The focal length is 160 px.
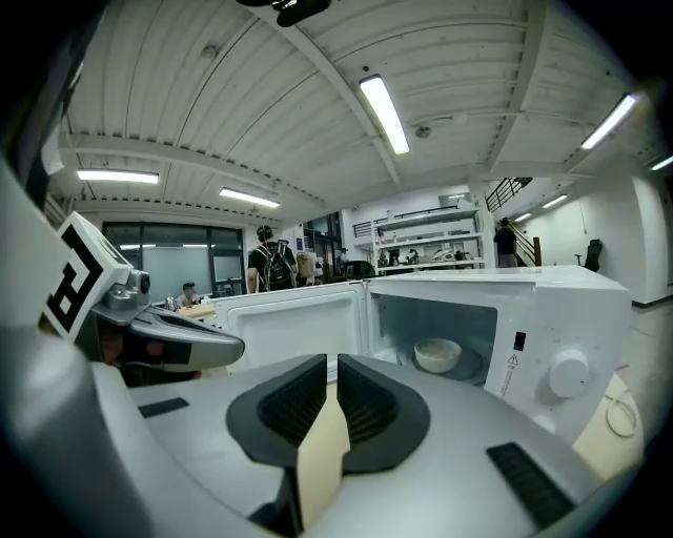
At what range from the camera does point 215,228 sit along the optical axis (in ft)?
11.677

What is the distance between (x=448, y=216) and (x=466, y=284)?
310.4cm

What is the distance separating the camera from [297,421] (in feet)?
0.225

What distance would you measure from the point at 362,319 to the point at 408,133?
2.688m

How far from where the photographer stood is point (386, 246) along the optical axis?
2.920m

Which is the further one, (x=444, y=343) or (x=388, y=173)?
(x=388, y=173)

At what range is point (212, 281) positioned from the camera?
138.89 inches

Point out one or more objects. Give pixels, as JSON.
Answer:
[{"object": "round glass turntable", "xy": [480, 365]}]

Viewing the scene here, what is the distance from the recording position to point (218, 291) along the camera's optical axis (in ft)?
11.931

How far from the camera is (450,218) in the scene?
2.469 meters

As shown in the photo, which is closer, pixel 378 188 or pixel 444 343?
pixel 444 343

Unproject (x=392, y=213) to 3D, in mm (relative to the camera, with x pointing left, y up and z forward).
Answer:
(-1137, 1193, 2850)

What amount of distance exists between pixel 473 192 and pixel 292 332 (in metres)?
3.716

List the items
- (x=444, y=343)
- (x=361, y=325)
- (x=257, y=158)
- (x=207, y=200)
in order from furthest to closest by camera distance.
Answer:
(x=207, y=200) → (x=257, y=158) → (x=361, y=325) → (x=444, y=343)

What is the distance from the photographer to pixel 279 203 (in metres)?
2.987

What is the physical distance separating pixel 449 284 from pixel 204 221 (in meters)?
4.733

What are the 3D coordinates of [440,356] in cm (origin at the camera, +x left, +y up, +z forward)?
(-22.2, -16.9, 27.5)

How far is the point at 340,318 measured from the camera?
1.270 feet
